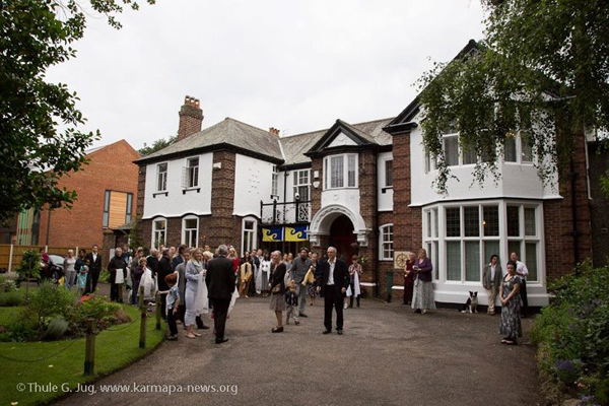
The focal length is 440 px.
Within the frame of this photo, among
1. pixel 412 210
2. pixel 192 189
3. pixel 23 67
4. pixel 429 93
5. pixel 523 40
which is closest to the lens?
pixel 23 67

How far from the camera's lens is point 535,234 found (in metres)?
14.7

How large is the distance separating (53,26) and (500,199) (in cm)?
1327

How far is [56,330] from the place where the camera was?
9.27 m

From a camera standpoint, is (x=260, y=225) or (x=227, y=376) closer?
(x=227, y=376)

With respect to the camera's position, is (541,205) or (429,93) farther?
(541,205)

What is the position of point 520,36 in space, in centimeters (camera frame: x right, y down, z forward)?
(343, -265, 700)

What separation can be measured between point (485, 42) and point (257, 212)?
1686cm

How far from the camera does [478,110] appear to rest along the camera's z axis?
8.49 metres

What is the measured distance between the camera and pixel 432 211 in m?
16.3

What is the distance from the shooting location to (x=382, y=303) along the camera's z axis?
1680cm

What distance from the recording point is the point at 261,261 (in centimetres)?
1919

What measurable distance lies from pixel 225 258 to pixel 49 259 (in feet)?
61.6

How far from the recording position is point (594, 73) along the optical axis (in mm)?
6844

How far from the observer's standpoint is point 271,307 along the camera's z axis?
1028 cm

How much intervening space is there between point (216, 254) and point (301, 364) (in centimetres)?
310

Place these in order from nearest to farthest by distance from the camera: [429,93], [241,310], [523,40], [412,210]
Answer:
[523,40] < [429,93] < [241,310] < [412,210]

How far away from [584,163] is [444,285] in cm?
611

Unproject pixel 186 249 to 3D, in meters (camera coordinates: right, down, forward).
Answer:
(-2.82, 1.10, 10.50)

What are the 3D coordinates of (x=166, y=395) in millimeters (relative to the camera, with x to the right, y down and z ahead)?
(-1914, 2676, 6133)

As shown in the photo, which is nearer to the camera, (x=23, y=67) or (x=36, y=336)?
(x=23, y=67)

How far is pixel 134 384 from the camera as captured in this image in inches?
260

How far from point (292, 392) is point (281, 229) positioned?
1674 cm
